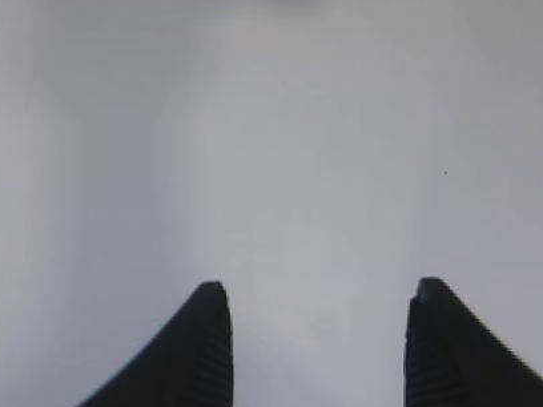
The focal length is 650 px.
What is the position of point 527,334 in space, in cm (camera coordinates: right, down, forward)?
(12.2, 6.2, 30.7)

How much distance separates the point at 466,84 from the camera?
28.3cm

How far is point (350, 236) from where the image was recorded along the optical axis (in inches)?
11.68

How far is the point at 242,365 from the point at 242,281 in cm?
4.0

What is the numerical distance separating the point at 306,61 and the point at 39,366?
7.12 inches

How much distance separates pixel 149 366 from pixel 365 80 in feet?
0.702

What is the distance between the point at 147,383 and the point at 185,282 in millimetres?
216

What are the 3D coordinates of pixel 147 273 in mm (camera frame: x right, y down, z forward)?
(-55, 31, 300)

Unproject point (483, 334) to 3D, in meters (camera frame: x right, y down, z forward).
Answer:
(0.031, 0.019, 0.096)

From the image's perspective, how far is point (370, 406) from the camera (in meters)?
0.314

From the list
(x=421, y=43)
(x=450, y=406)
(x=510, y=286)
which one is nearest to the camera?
(x=450, y=406)

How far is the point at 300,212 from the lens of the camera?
294 millimetres

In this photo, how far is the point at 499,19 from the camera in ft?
0.908

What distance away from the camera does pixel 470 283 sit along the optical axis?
0.990ft

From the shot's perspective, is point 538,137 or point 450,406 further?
point 538,137

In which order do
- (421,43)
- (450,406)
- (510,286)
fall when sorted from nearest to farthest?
1. (450,406)
2. (421,43)
3. (510,286)

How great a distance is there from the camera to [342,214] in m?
0.295

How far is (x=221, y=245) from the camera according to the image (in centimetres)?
29.7

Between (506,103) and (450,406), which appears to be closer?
(450,406)

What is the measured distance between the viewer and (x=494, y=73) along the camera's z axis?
282mm

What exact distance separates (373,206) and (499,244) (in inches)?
2.45

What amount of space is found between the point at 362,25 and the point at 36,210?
0.162 meters
